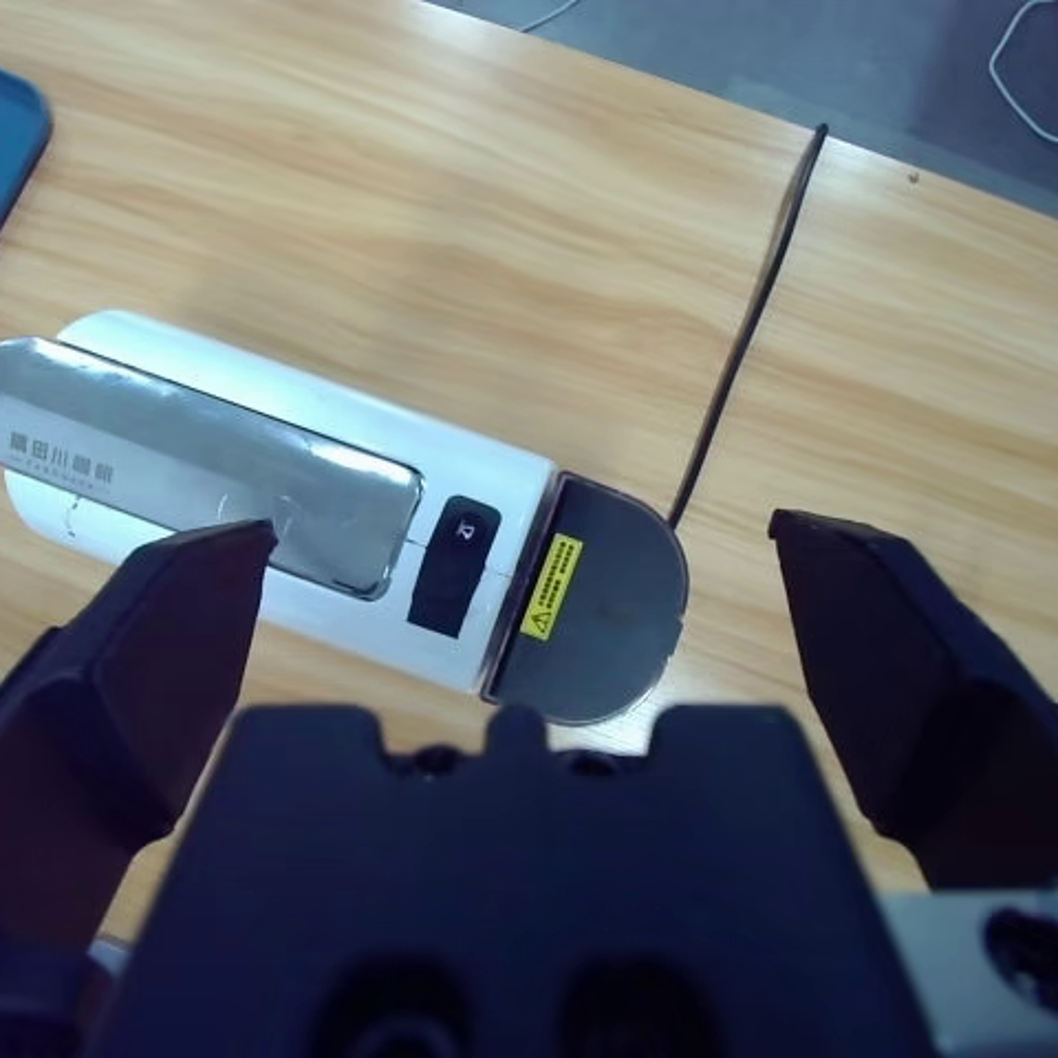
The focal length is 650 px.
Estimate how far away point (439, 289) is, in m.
0.45
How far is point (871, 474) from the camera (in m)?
0.44
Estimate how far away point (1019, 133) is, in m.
1.19
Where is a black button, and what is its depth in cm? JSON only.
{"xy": [450, 571], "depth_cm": 22.5}
